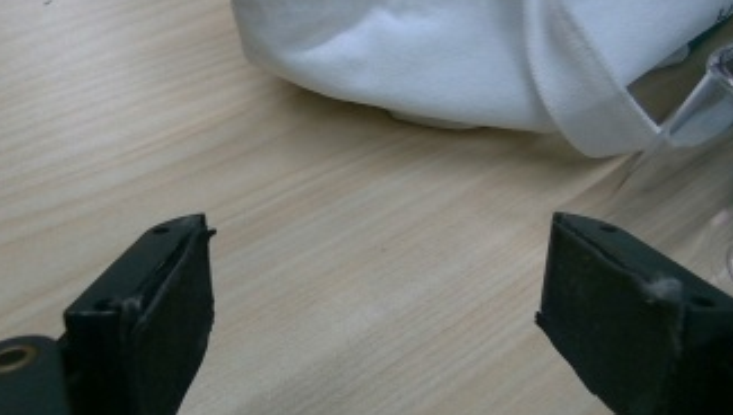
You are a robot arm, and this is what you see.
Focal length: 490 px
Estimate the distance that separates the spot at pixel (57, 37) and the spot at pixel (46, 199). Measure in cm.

about 10.3 centimetres

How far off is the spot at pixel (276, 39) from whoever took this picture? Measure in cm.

about 17.7 centimetres

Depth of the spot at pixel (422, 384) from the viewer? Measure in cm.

about 14.7 centimetres

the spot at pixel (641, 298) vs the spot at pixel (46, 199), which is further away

the spot at pixel (46, 199)

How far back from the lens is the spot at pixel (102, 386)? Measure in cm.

about 6.6 centimetres

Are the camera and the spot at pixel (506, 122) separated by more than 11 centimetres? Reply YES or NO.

YES

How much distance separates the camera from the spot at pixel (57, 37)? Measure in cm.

about 22.9 centimetres

